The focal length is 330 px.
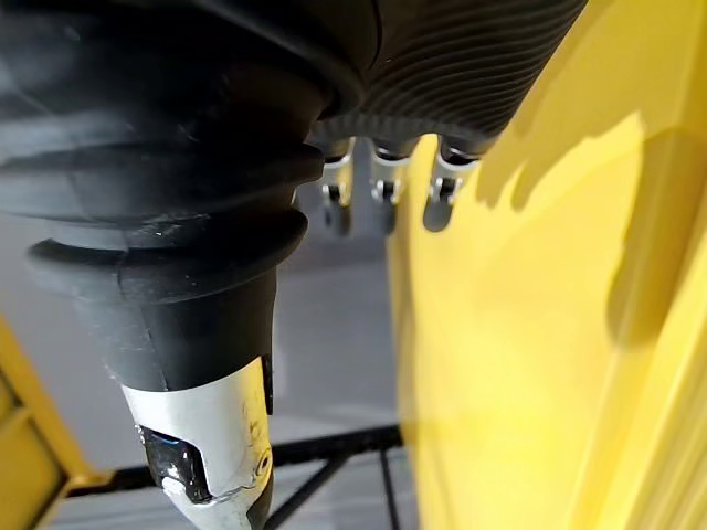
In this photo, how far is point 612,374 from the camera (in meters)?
0.108

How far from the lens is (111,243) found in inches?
1.89

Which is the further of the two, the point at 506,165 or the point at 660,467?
the point at 506,165

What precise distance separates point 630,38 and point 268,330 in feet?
0.386

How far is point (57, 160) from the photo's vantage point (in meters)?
0.040

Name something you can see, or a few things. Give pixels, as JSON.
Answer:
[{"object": "yellow board", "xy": [530, 330]}]

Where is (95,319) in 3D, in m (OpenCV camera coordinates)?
(-0.041, 0.007, 0.054)

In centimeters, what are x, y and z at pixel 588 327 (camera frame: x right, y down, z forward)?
(8.3, 1.7, 11.5)

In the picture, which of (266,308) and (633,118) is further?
(633,118)

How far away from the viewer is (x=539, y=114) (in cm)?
12.6

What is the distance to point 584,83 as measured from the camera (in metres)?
0.103

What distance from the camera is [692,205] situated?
8.4 centimetres

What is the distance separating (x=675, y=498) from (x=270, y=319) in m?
0.142

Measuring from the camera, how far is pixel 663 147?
8.3 cm

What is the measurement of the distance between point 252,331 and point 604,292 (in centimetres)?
11.0

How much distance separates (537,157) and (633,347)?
0.075 meters

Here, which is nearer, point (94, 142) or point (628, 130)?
point (94, 142)

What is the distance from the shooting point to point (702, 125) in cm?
7.7
